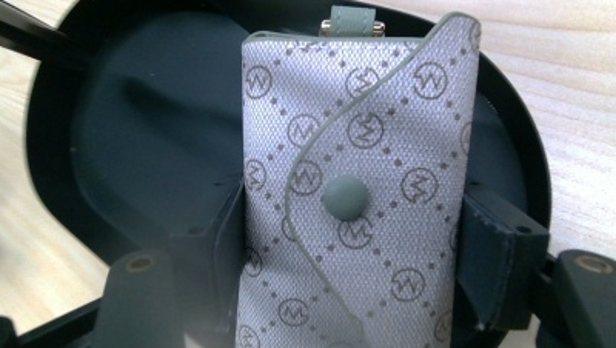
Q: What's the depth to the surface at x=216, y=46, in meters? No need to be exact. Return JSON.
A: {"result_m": 0.19}
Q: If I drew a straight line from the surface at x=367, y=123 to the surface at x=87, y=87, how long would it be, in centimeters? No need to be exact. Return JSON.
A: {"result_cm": 24}
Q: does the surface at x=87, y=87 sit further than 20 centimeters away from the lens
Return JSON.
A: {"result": true}
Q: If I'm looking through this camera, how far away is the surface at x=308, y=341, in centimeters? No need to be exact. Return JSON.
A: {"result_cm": 9}
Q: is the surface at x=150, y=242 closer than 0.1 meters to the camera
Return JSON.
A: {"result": false}
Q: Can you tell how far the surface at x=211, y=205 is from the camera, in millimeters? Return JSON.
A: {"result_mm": 80}
